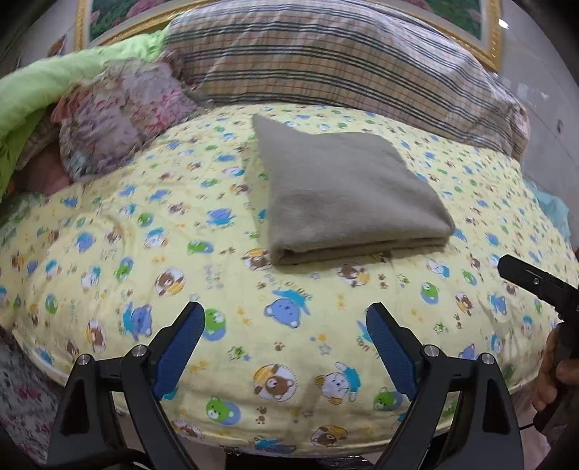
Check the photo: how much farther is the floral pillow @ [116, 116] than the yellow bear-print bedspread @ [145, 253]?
113 mm

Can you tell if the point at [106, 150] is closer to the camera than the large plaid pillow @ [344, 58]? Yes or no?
Yes

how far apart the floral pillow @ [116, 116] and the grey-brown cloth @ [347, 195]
490 mm

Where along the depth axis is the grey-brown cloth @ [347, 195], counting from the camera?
211 mm

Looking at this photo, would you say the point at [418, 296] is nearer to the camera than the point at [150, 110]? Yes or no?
Yes

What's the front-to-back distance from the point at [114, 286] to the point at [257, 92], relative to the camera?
365 mm

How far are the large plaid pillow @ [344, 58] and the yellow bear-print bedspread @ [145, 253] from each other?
646 mm

